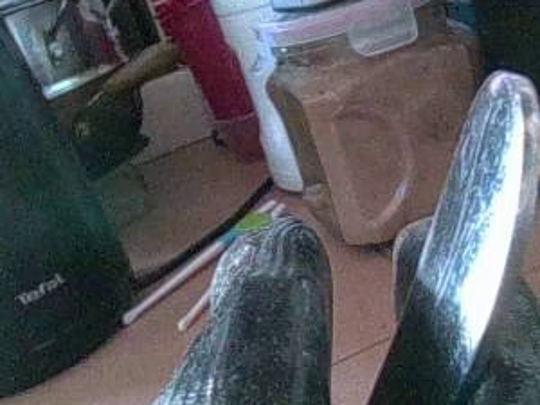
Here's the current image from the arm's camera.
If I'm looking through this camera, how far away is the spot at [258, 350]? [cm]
That's 6.5cm.

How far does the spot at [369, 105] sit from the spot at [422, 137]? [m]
My estimate is 0.037m.

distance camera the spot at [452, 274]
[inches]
That's 2.6in.

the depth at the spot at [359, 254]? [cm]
It's roughly 43.8cm from the lens.

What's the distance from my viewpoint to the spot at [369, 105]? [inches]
Close to 15.4in.

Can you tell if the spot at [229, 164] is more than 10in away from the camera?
Yes.

